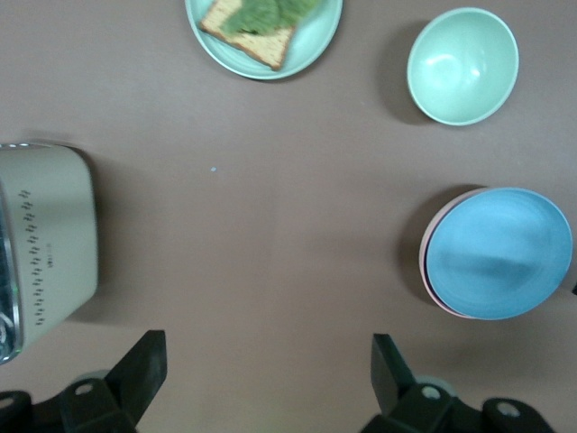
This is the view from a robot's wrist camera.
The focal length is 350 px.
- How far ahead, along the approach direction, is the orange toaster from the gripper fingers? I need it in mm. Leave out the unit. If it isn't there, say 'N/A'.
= N/A
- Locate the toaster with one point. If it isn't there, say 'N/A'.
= (50,244)
